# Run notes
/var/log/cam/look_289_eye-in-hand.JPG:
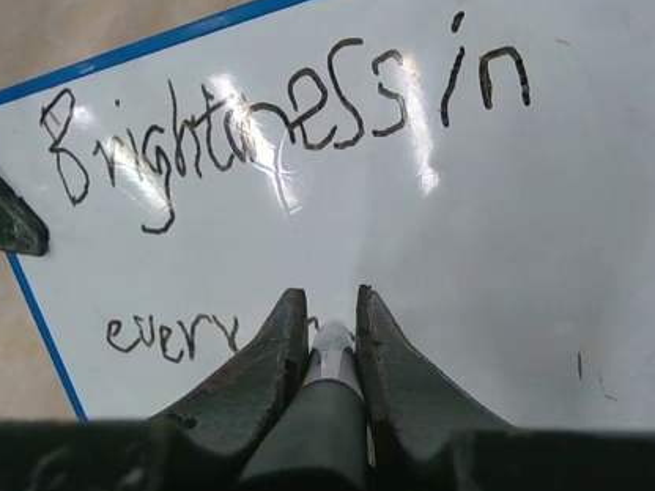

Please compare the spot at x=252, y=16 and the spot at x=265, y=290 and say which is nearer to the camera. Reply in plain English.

It's the spot at x=252, y=16.

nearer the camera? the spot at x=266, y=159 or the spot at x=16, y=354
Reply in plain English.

It's the spot at x=266, y=159.

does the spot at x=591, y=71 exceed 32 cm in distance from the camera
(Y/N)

N

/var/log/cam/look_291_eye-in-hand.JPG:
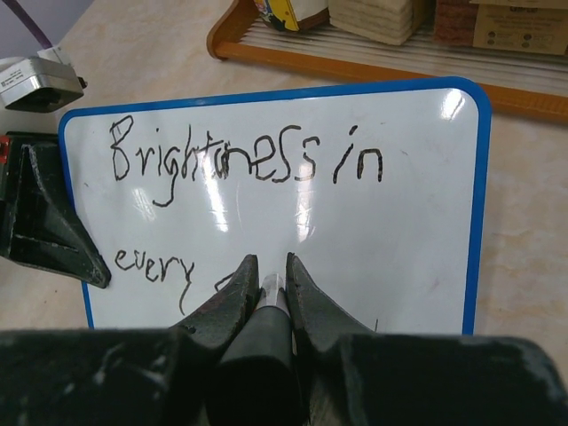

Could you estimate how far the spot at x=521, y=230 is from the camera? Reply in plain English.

About 27.6 cm.

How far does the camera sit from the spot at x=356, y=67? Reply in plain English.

Somewhere near 37.9 cm.

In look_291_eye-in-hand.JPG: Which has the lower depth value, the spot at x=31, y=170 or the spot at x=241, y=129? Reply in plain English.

The nearer one is the spot at x=241, y=129.

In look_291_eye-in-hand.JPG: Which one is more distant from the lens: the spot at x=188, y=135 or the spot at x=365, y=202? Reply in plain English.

The more distant is the spot at x=188, y=135.

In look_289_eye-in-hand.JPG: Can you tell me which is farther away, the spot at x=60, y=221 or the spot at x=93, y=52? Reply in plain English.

The farther one is the spot at x=93, y=52.

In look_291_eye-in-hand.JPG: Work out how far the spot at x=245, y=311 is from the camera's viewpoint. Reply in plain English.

I'd estimate 9.9 cm.

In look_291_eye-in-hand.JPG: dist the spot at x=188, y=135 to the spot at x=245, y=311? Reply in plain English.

About 16.9 cm.

